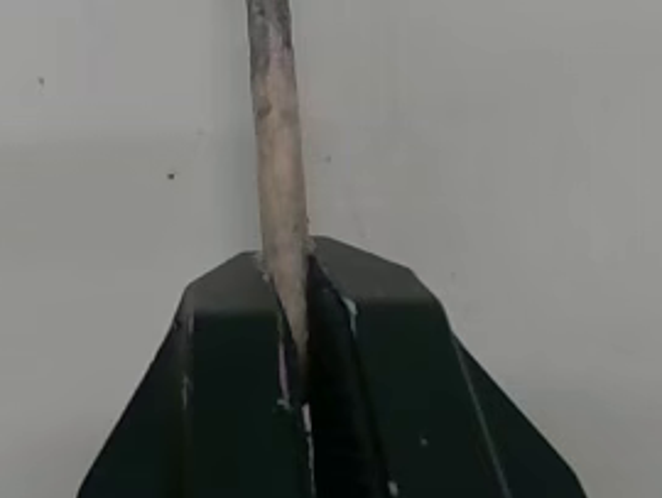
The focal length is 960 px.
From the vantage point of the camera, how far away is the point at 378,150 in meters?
0.127

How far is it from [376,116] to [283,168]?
0.068 feet

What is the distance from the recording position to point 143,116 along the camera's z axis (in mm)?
122

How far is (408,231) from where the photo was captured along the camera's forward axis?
12.3cm

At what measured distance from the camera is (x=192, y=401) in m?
0.068

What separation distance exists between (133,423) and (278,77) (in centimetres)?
6.2

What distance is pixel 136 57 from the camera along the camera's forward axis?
0.125 m

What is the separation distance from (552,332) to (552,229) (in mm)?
14

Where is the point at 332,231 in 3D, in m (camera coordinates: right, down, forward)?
(0.000, -0.002, 0.121)

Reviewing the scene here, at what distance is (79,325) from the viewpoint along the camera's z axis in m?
0.112

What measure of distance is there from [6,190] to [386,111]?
0.051 m

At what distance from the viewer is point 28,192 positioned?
0.382 feet

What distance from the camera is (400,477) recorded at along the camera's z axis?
2.58 inches

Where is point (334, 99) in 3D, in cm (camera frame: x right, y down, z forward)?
(0.0, -2.0, 12.8)

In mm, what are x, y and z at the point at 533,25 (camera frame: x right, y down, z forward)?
(28, -32, 139)

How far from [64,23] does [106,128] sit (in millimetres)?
17

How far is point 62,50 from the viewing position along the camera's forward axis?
0.406ft

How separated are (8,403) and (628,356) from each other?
75 mm
